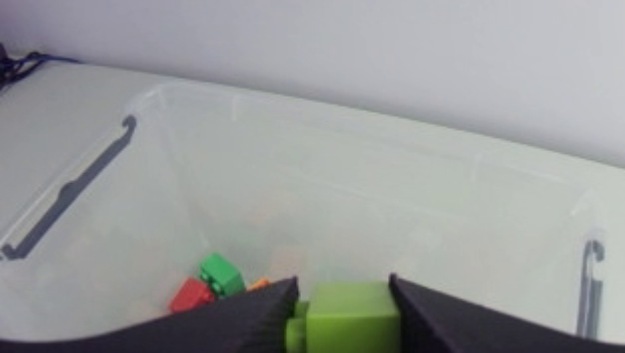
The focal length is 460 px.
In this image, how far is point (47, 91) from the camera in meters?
0.66

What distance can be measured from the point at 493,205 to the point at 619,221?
273 mm

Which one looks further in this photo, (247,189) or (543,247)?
(247,189)

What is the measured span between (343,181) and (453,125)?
30.5cm

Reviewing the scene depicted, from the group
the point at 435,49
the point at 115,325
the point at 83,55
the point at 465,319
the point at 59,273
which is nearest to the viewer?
the point at 465,319

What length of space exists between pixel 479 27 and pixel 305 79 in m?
0.23

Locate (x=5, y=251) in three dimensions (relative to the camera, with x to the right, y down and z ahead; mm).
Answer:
(-166, 40, 203)

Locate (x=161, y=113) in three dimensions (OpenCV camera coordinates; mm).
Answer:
(-100, -41, 287)

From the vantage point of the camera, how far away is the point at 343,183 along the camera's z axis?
263mm

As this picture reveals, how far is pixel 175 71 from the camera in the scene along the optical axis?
647 mm

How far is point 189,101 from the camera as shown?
0.28 meters

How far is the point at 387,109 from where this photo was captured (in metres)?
0.55

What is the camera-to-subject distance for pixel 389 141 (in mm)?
233

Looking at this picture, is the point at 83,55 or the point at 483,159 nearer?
the point at 483,159

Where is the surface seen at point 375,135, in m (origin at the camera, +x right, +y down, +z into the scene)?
(0.033, -0.021, 0.236)

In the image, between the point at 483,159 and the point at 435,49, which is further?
the point at 435,49

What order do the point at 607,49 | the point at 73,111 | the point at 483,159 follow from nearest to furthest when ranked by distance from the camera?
the point at 483,159
the point at 607,49
the point at 73,111

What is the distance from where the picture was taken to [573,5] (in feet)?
1.20

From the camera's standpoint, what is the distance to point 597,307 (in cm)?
16.4

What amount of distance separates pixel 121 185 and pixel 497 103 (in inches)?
15.62

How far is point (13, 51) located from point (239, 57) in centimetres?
60.4

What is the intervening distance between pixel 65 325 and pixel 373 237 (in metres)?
0.20

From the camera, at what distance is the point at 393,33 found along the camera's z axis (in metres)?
0.47
